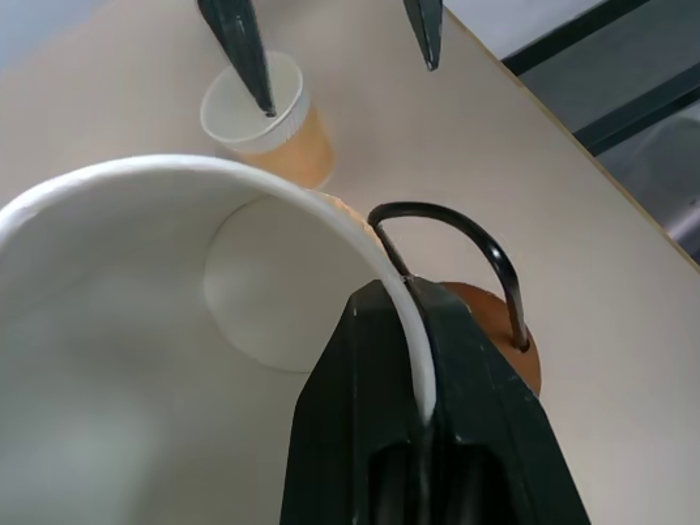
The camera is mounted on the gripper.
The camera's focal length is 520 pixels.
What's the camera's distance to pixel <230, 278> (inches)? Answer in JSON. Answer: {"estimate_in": 5.2}
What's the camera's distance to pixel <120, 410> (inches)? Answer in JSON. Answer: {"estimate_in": 3.7}
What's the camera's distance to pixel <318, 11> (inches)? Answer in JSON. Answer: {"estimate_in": 17.0}
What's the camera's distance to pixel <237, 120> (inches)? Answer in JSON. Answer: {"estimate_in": 11.9}
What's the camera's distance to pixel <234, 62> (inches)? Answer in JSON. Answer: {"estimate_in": 6.1}
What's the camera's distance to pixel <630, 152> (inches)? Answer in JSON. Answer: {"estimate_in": 17.2}
